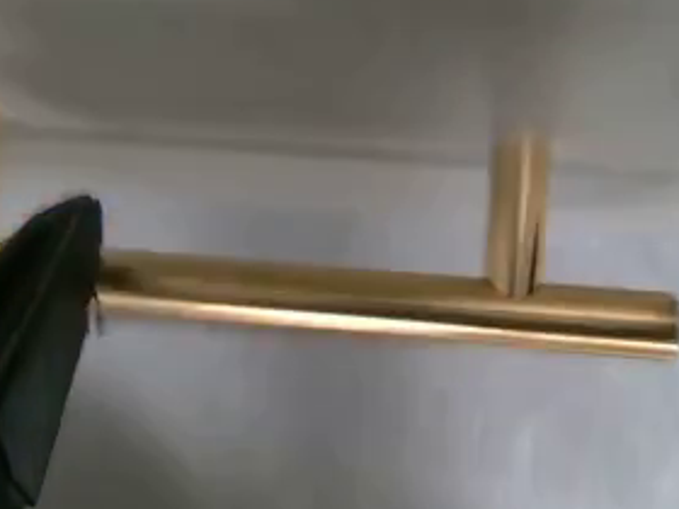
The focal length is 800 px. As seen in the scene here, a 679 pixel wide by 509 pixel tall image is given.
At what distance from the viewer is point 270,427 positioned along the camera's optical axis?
0.55m

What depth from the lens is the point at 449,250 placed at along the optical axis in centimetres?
53.8

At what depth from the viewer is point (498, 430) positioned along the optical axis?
0.55 meters

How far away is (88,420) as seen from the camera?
0.56m

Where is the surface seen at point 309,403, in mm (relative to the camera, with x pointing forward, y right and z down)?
(554, -21, 104)

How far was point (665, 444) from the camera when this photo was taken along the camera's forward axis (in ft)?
1.78

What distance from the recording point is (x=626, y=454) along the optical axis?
54.2cm

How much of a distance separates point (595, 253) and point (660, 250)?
0.04 meters

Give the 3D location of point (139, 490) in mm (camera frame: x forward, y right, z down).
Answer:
(562, -140, 166)

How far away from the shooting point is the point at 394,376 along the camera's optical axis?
0.55 meters

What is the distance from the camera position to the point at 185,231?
0.55 m

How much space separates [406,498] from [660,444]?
179 mm

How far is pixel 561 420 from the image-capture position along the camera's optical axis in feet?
1.79

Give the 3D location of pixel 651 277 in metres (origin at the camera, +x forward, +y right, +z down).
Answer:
(0.528, 0.209, 0.015)

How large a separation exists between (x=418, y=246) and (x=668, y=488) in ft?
0.78
